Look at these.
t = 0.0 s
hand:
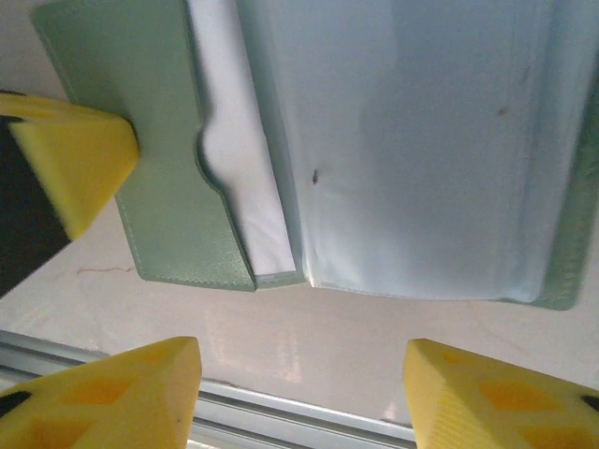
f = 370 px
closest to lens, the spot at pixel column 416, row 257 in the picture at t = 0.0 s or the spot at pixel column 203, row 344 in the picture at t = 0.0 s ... spot at pixel column 416, row 257 in the picture at t = 0.0 s
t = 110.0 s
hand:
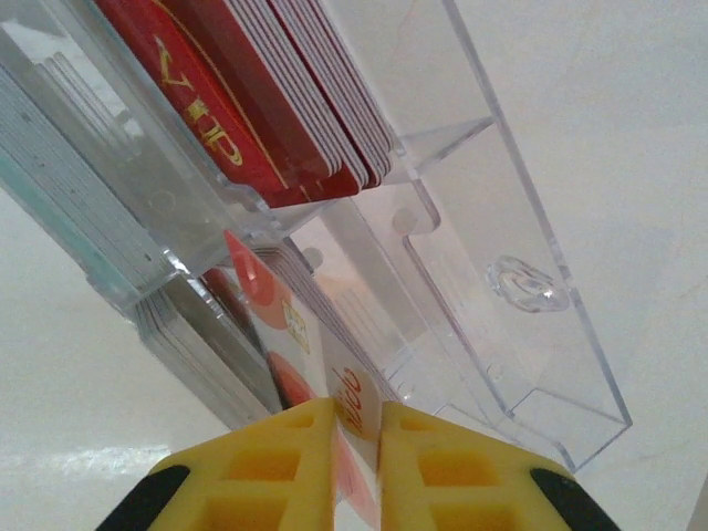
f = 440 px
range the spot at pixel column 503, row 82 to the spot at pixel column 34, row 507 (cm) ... 25.7
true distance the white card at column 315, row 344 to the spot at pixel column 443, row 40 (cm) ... 14.9
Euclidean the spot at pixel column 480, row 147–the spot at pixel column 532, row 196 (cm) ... 4.1
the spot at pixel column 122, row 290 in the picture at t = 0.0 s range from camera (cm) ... 18.2
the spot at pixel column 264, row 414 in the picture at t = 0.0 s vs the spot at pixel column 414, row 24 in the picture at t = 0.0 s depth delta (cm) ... 11.4
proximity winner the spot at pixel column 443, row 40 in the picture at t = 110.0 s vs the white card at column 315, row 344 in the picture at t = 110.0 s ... white card at column 315, row 344 in the picture at t = 110.0 s
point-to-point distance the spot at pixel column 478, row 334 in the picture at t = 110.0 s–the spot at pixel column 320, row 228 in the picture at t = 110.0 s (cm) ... 10.3
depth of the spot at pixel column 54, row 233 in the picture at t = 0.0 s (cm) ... 10.4
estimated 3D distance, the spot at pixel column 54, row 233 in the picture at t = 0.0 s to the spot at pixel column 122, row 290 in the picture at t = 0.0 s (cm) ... 8.5
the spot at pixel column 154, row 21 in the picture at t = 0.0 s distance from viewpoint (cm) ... 10.7
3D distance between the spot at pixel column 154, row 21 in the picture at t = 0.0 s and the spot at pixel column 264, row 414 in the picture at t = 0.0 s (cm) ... 19.2
